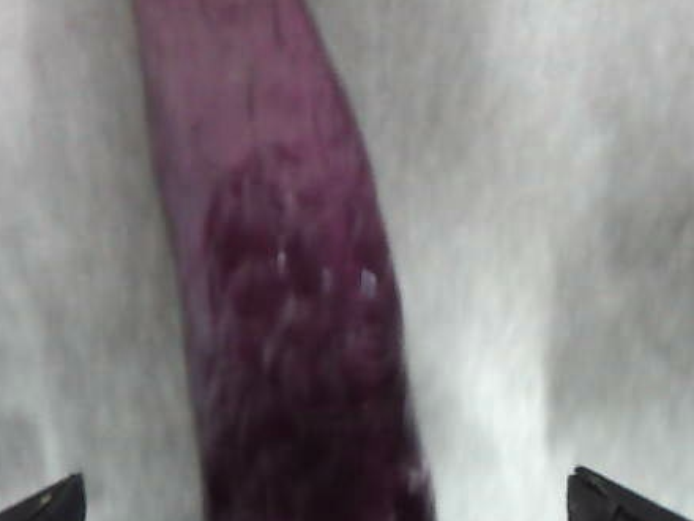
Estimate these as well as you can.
**Question:** in my own camera frame should I move up or down so I'm pointing straight at the dark purple eggplant seen at (303, 446)
**Answer:** In the camera picture, the vertical way to aim at the dark purple eggplant seen at (303, 446) is up.

**Question:** what's the side-to-side gap from the fingers to the dark purple eggplant seen at (303, 446)
I need it in m.
**Answer:** The arm's lateral step to align the jaws with the dark purple eggplant seen at (303, 446) is 0.004 m left.

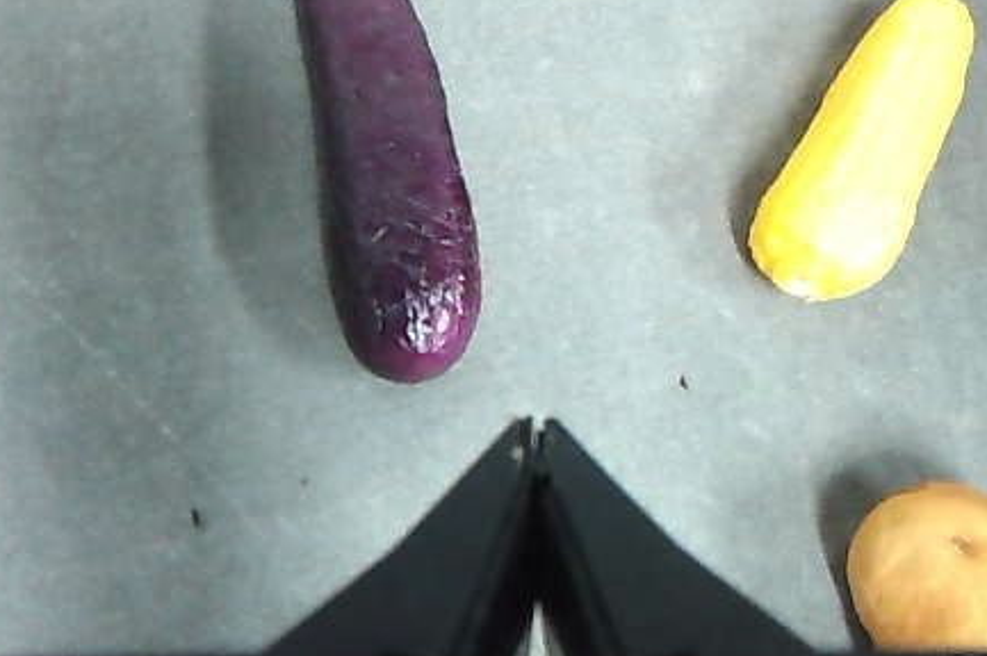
**Question:** what's the side-to-side gap from the fingers to the eggplant seen at (384, 133)
I need it in m.
**Answer:** The arm's lateral step to align the jaws with the eggplant seen at (384, 133) is 0.041 m left.

